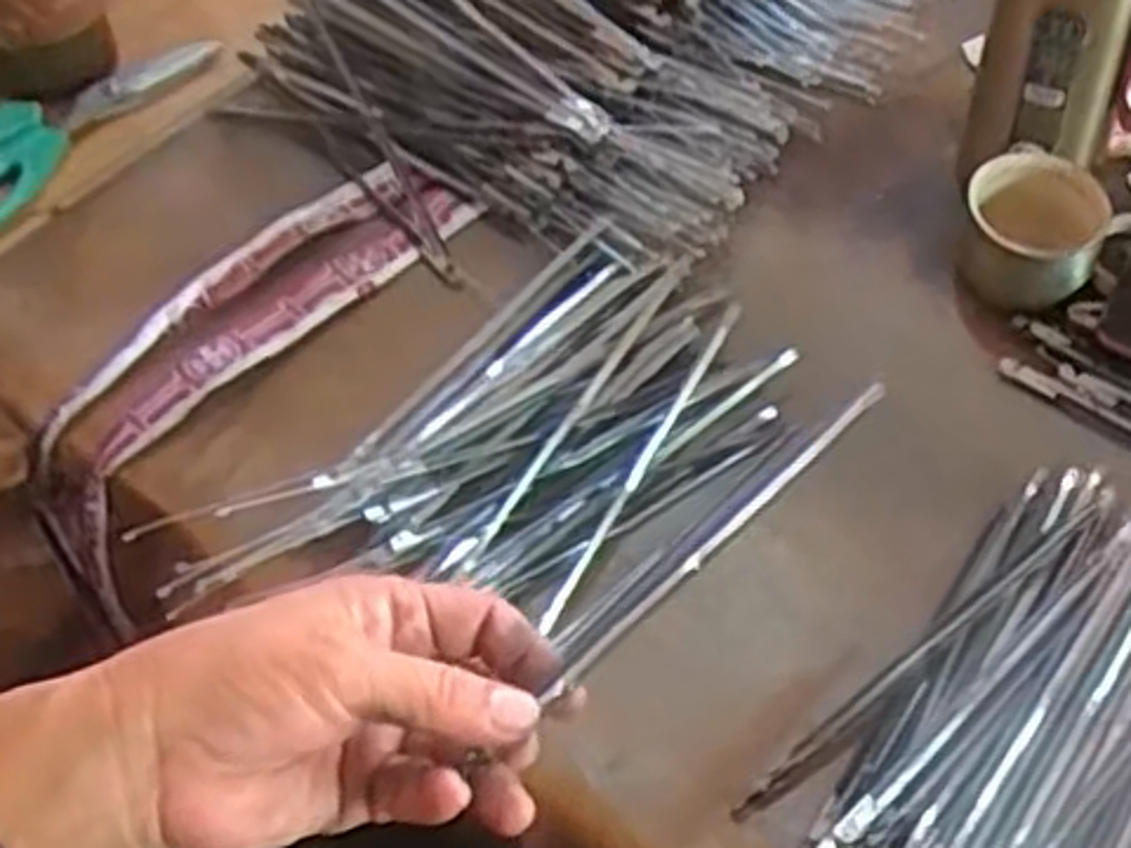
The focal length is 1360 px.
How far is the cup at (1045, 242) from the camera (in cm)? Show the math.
Endpoints: (1035, 149), (1035, 314)
Real size ~ 7.5 cm
Size in pixels = 314 - 149 = 165 px
Depth = focal length * real size / size in pixels = 1360 * 7.5 / 165 = 61.8 cm
